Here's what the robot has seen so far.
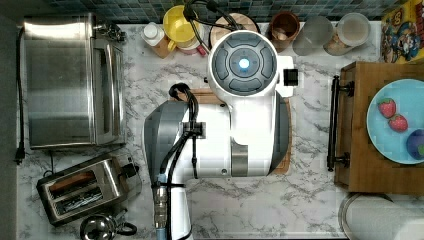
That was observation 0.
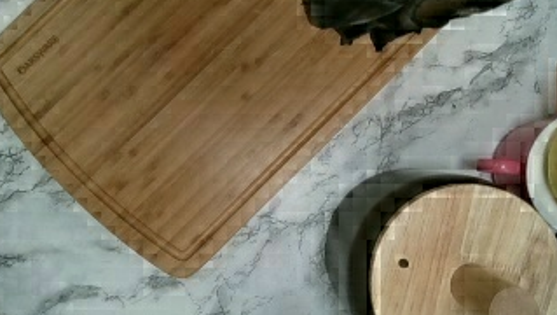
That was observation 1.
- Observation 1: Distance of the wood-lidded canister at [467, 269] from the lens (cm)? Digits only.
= 39
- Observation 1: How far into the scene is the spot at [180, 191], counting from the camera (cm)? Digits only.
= 52
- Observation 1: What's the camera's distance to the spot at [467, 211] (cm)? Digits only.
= 39
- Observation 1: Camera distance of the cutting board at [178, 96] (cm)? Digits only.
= 52
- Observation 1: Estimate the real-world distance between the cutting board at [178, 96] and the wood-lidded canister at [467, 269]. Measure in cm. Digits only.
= 30
